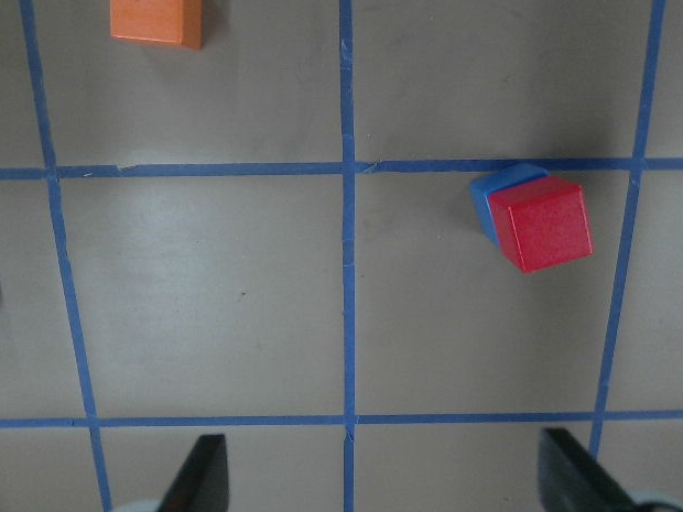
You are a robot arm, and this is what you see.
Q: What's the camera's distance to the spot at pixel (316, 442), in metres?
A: around 0.495 m
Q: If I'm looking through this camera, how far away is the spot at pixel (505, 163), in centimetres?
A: around 41.7 cm
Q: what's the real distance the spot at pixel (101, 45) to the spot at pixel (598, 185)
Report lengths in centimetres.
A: around 41.4 cm
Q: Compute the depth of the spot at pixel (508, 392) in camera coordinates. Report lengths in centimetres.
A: around 47.8 cm
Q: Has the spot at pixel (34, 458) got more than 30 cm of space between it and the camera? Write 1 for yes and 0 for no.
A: 1
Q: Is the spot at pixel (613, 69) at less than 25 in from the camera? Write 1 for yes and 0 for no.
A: 1
